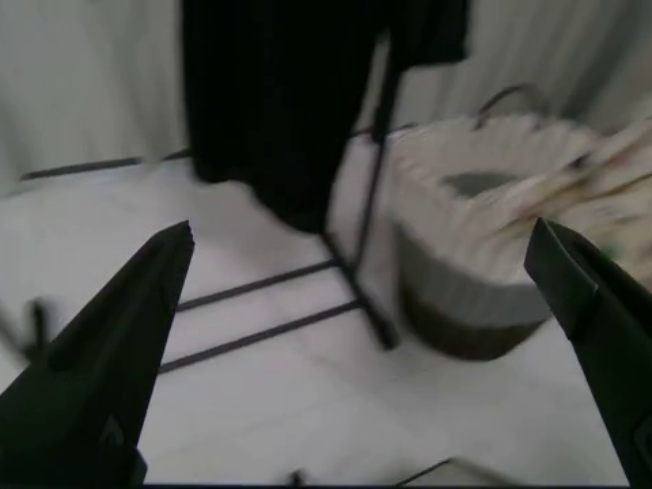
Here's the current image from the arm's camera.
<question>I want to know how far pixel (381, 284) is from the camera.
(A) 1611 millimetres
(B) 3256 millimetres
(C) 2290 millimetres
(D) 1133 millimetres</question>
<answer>(D) 1133 millimetres</answer>
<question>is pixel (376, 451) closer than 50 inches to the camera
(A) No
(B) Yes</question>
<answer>(B) Yes</answer>
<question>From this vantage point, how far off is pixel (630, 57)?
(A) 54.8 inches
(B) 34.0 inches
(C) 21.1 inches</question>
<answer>(A) 54.8 inches</answer>
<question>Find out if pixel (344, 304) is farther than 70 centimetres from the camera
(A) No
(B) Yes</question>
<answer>(B) Yes</answer>
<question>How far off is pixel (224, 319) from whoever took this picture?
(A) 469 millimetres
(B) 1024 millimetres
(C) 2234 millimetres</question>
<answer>(B) 1024 millimetres</answer>
